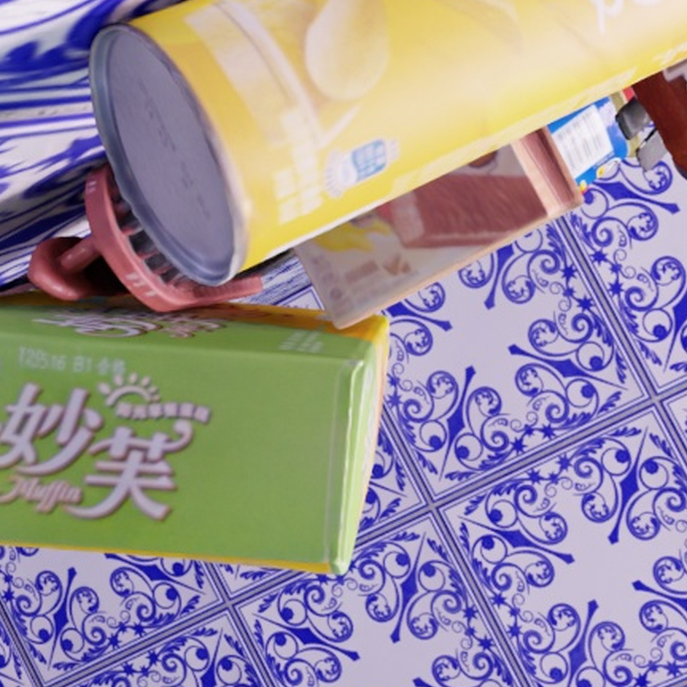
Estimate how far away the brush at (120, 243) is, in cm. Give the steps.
Opposite edges: (91, 172), (261, 291)
Physical size parallel to the image plane ~ 8.0 cm
Size in the image = sqrt((261 - 91)**2 + (291 - 172)**2) = 208 px
Focal length ~ 1460 px
Depth = focal length * physical size / size in the image = 1460 * 8.0 / 208 = 56.2 cm
